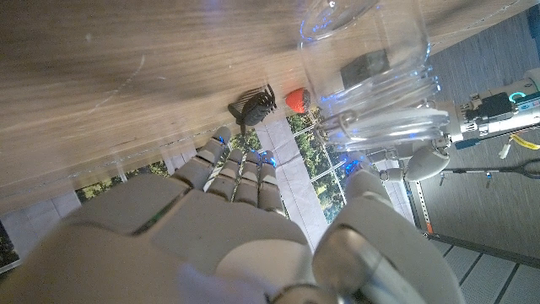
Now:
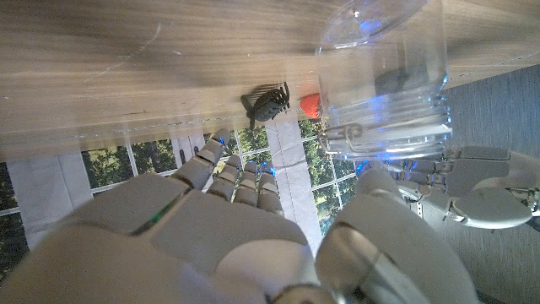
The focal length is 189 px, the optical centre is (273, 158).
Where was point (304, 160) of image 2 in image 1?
[298, 155]
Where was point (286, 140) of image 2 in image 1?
[278, 139]
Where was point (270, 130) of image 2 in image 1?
[261, 132]
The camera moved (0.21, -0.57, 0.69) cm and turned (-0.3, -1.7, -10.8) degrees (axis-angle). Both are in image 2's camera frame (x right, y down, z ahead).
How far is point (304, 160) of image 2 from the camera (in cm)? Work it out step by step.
Match in image 1: (298, 155)
Lens distortion: small
With the camera's turn undone = (298, 155) rotated by (0.3, 1.7, 10.8) degrees = (304, 159)
Shift in y = 159 - 160 = -1 px, too small to triangulate
Depth by eye ≈ 78.5 cm
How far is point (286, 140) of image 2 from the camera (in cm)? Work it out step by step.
Match in image 1: (278, 139)
Lens distortion: small
With the camera's turn undone = (278, 139) rotated by (0.3, 1.7, 10.8) degrees = (287, 140)
Shift in x = 287 - 286 = 1 px, too small to triangulate
Depth by eye ≈ 76.3 cm
